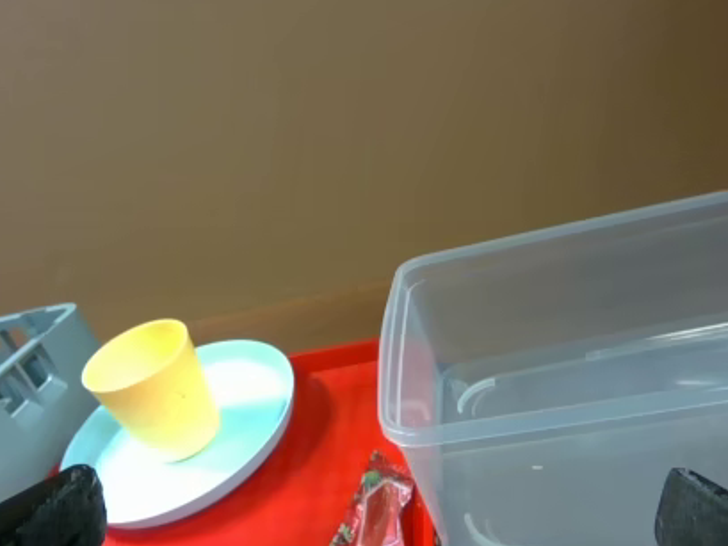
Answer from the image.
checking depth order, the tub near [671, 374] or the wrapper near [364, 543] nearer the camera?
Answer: the wrapper
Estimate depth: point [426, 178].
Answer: 23.2 inches
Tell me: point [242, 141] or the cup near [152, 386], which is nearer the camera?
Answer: the cup near [152, 386]
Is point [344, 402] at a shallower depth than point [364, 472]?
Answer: no
